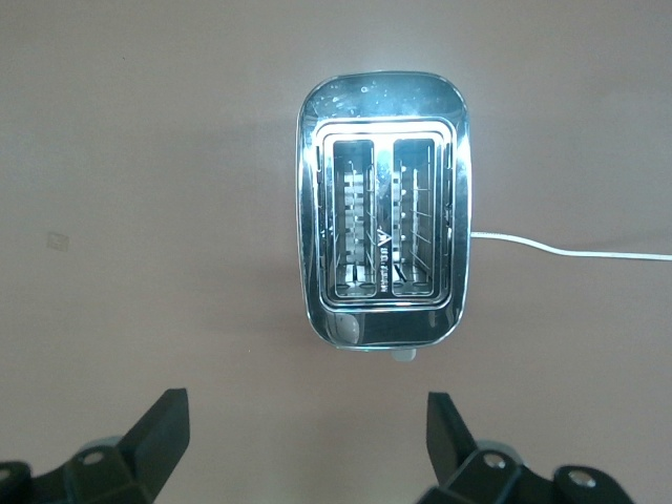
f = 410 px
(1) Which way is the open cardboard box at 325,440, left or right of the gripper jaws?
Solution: not in this picture
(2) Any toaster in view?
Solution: yes
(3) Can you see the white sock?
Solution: no
